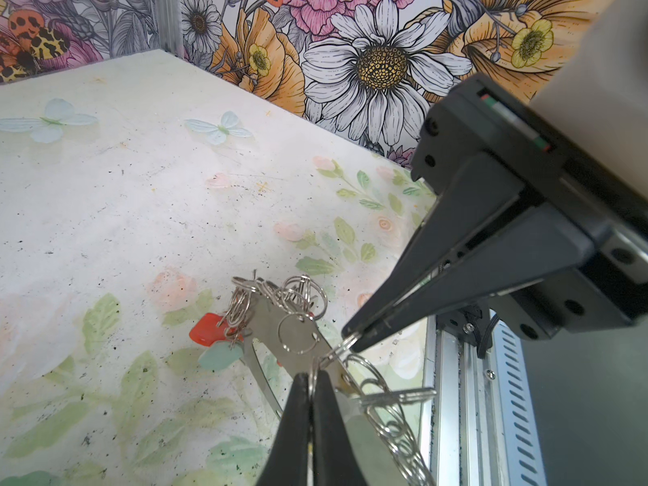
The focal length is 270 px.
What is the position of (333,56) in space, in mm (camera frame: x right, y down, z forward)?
(19, -379, 581)

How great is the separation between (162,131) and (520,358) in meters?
0.611

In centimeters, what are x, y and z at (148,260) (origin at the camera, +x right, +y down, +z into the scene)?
(-19.5, 1.8, 29.5)

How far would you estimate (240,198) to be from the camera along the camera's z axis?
395 millimetres

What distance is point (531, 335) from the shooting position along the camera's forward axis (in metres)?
0.134

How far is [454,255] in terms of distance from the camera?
99 mm

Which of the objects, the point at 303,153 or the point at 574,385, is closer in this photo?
the point at 574,385

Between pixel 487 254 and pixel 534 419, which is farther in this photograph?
pixel 534 419

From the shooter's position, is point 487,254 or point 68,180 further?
point 68,180

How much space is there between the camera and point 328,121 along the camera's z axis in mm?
670

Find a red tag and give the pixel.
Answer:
(208, 330)

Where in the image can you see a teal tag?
[220,357]

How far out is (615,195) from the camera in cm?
9.4

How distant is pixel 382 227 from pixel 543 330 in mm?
329

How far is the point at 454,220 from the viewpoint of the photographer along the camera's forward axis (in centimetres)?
9.9

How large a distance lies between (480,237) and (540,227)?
0.017 meters

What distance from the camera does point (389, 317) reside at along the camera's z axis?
99 mm

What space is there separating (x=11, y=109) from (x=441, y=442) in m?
0.680

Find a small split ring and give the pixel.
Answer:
(333, 355)

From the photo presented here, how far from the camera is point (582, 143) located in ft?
0.314
